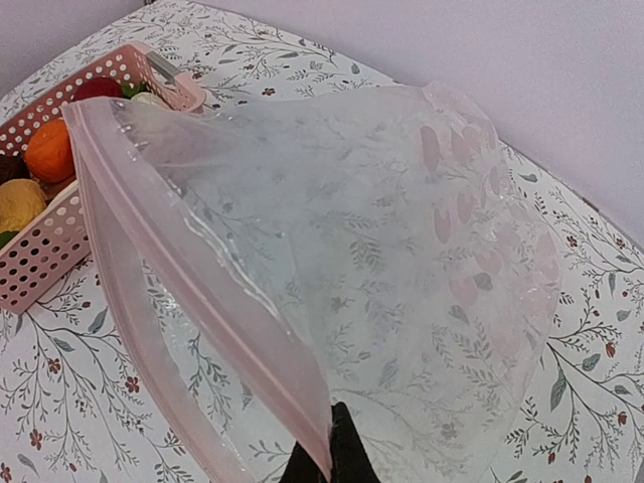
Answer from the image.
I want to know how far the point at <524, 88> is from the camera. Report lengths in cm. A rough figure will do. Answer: 33
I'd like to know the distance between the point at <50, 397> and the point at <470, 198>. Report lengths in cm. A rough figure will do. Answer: 45
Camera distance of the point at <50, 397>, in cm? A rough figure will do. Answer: 21
